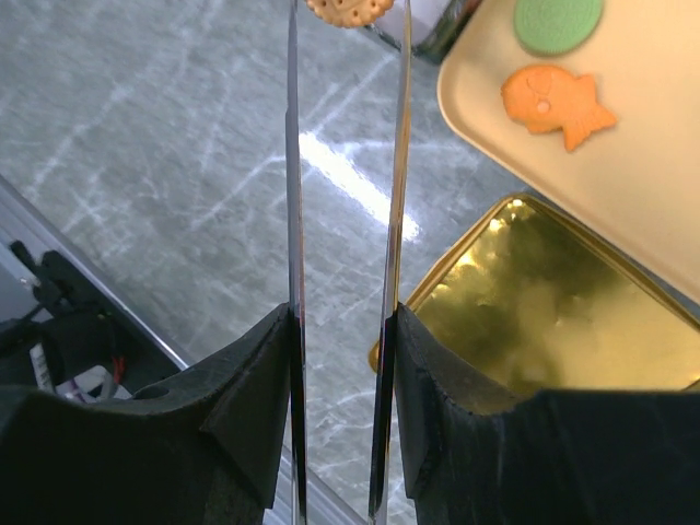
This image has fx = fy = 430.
How far off is the spot at pixel 676,339 from whoever took this picture? (Unit: inches) Round it. Leave out the unit. 10
Find the distance between the spot at pixel 115,205 and the camera. (Unit: inches) Round it. Leave out the unit. 16
What is the direct line distance between the spot at pixel 189,284 and the spot at pixel 676,339? (Unit: inches) Round it. Leave out the unit. 15
Check if the spot at pixel 199,473 is closer to camera than the spot at pixel 102,374. Yes.
Need depth of the spot at pixel 546,162 from the camera. (Unit: inches) Round it. Leave out the unit. 10
